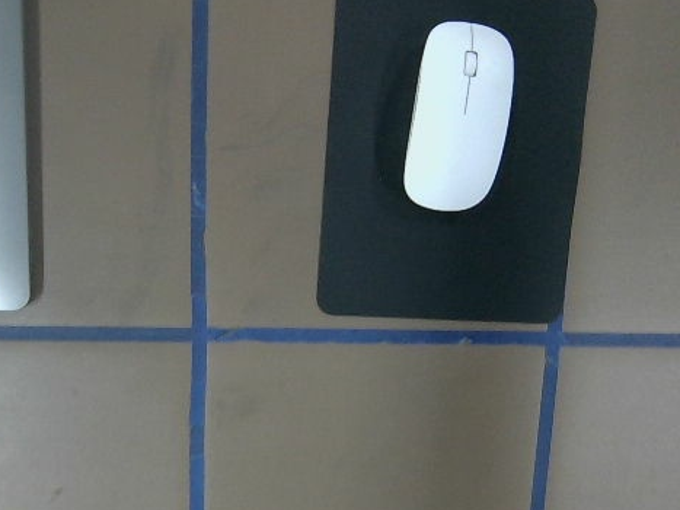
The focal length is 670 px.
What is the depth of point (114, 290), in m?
0.434
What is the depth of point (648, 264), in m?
0.449
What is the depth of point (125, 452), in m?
0.452
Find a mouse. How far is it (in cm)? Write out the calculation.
Location: (462, 105)
Opposite edges: (445, 210), (475, 23)
Size in the image = √((475 − 445)² + (210 − 23)²) = 189 px
Actual size ≈ 11.1 cm
Depth = focal length × actual size ÷ size in the image = 670 × 11.1 ÷ 189 = 39.3 cm
